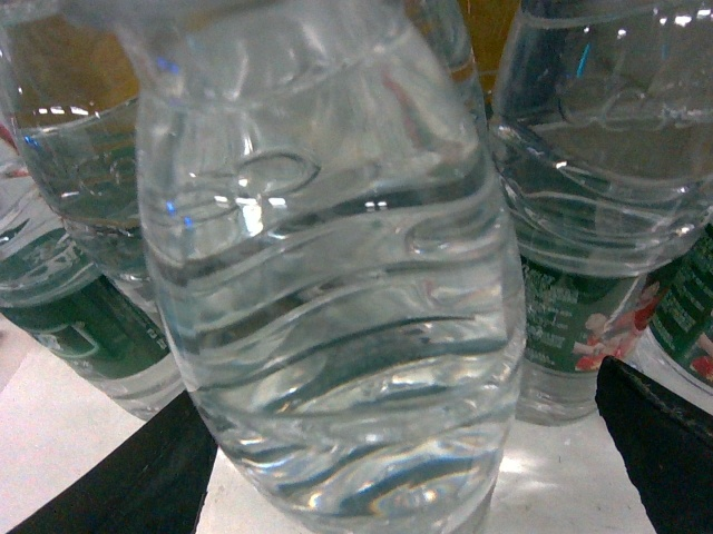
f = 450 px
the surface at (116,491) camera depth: 66 mm
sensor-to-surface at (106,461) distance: 72 mm
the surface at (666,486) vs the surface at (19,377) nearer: the surface at (666,486)
